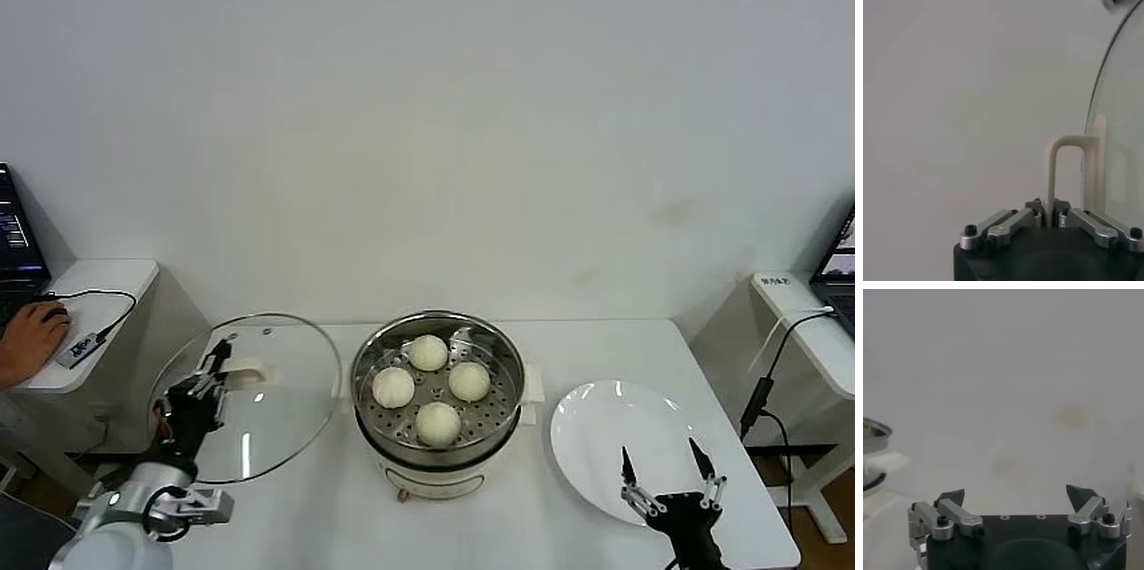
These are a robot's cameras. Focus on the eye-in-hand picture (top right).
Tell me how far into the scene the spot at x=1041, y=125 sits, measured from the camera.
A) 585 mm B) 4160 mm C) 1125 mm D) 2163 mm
A
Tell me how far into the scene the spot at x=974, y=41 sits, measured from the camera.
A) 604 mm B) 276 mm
A
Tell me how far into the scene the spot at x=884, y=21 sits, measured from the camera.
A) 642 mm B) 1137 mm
A
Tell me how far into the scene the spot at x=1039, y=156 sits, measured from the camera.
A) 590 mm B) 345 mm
A
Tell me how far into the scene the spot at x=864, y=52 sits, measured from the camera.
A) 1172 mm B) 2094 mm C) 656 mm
C
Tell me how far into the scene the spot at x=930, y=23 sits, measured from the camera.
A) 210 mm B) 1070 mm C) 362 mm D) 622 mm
D
